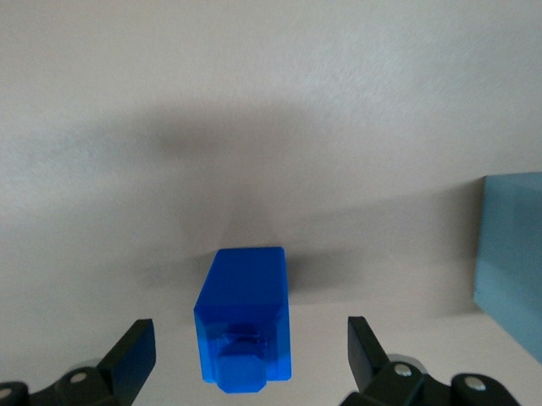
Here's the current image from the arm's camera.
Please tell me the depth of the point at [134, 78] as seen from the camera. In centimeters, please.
19.6 cm
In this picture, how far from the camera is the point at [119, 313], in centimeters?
23.7 cm
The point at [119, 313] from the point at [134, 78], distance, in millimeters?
164 mm
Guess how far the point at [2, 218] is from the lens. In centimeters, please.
21.9 cm
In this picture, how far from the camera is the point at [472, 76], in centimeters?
19.3 cm
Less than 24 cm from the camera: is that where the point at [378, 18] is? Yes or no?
yes
